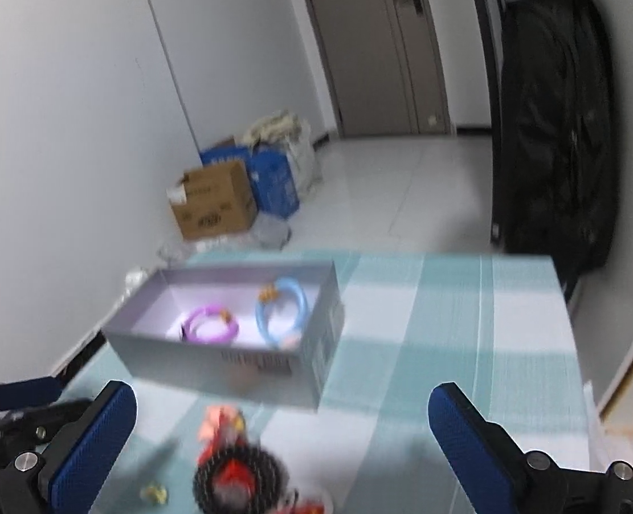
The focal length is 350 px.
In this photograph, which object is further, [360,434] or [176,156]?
[176,156]

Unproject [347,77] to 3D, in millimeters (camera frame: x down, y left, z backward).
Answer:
(-1297, -248, -2300)

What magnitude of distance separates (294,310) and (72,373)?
3.083 feet

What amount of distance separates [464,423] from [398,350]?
185 millimetres

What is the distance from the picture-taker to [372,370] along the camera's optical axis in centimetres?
24.8

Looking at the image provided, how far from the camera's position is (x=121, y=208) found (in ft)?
3.412

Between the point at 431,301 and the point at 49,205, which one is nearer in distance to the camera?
the point at 431,301

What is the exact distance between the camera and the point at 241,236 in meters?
1.182

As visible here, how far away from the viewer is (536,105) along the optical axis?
0.335 meters

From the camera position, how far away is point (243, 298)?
12.37 inches

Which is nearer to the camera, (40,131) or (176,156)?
(40,131)

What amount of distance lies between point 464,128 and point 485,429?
8.212 ft

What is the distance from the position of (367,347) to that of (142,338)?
174 mm

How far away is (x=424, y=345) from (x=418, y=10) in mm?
2385

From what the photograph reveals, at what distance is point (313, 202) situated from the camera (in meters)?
1.637

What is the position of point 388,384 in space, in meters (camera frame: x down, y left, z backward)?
(0.089, -0.053, -0.234)

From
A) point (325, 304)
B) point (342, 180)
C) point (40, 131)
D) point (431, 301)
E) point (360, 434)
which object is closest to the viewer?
point (360, 434)

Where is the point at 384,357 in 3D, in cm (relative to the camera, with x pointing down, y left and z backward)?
(7.5, -5.3, -25.8)

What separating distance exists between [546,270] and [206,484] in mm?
339

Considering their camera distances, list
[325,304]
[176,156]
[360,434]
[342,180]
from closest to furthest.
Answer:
[360,434] → [325,304] → [176,156] → [342,180]

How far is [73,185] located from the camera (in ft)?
2.836

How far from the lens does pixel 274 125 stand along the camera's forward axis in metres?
1.438

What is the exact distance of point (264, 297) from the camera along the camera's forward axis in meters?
0.298
